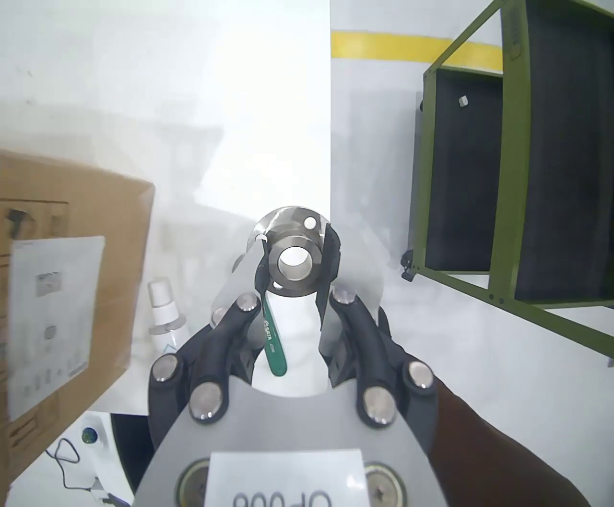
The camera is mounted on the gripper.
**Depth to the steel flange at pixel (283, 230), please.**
Approximately 13.0 centimeters.

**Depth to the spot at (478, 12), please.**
Approximately 81.7 centimeters.

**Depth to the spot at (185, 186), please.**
Approximately 25.2 centimeters.

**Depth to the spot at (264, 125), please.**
Approximately 24.4 centimeters.

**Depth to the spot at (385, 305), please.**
Approximately 92.5 centimeters.

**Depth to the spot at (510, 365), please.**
Approximately 98.5 centimeters.

